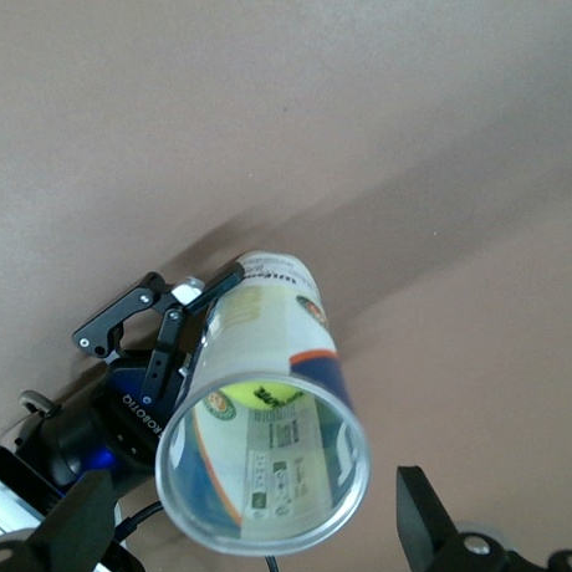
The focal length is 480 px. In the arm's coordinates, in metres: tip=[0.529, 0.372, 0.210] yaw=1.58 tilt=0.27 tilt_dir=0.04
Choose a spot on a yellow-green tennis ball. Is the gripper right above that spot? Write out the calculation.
Yellow-green tennis ball: at (255, 394)
Where the gripper would land: (266, 272)
Gap right in the picture ≈ -0.004 m
Gap up in the picture ≈ -0.023 m
Picture right, in the arm's axes = (cos(yaw), sin(yaw)) = (cos(1.58), sin(1.58)) = (-0.009, 1.000)
Picture up, in the arm's axes = (-sin(yaw), cos(yaw)) = (-1.000, -0.009)
Move = gap right × picture right + gap up × picture up = -0.004 × (-0.009, 1.000) + (-0.023) × (-1.000, -0.009) = (0.023, -0.004) m
Goal = tip + move = (0.529, 0.372) + (0.023, -0.004) = (0.552, 0.368) m
Distance to move = √(0.023² + (-0.004)²) = 0.023 m
Lined up (within 0.02 m)? 0.023 ≥ 0.02, so no
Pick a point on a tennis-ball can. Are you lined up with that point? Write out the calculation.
Tennis-ball can: at (264, 463)
Where the gripper would land: (266, 272)
Gap right in the picture ≈ 0.001 m
Gap up in the picture ≈ -0.035 m
Picture right, in the arm's axes = (cos(yaw), sin(yaw)) = (cos(1.58), sin(1.58)) = (-0.009, 1.000)
Picture up, in the arm's axes = (-sin(yaw), cos(yaw)) = (-1.000, -0.009)
Move = gap right × picture right + gap up × picture up = 0.001 × (-0.009, 1.000) + (-0.035) × (-1.000, -0.009) = (0.035, 0.001) m
Goal = tip + move = (0.529, 0.372) + (0.035, 0.001) = (0.564, 0.373) m
Distance to move = √(0.035² + 0.001²) = 0.035 m
Lined up (within 0.02 m)? 0.035 ≥ 0.02, so no
